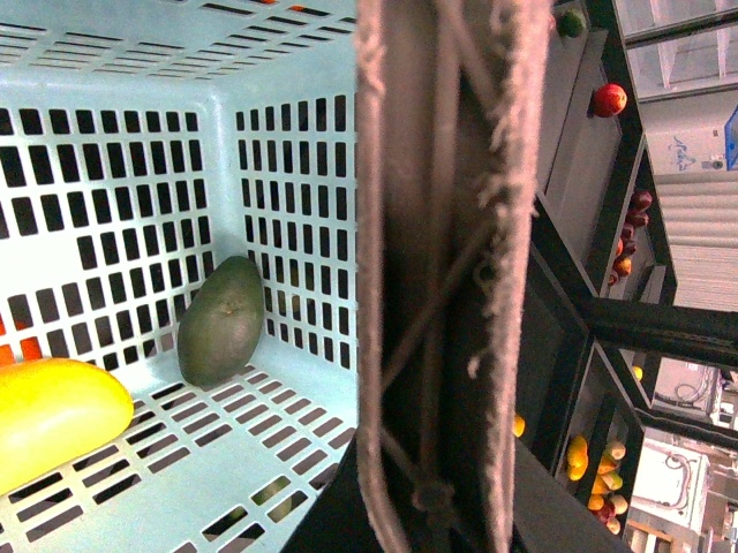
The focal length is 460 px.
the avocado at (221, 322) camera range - 12.9 inches
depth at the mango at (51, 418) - 9.4 inches
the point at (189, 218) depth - 13.0 inches
